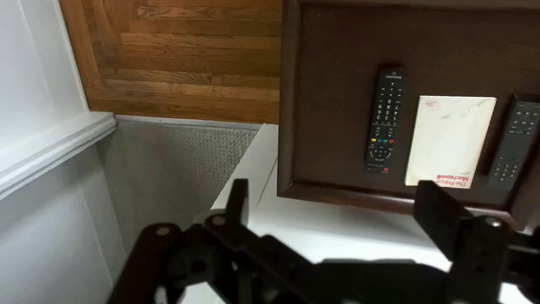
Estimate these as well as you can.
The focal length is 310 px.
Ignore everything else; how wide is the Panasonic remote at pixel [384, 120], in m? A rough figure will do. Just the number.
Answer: 0.05
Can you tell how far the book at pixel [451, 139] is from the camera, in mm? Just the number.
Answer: 580
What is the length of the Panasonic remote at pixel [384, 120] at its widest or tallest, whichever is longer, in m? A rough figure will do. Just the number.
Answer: 0.21
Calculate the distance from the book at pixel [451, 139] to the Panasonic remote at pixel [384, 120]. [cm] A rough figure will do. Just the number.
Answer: 13
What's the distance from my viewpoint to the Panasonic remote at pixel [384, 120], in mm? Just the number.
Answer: 574
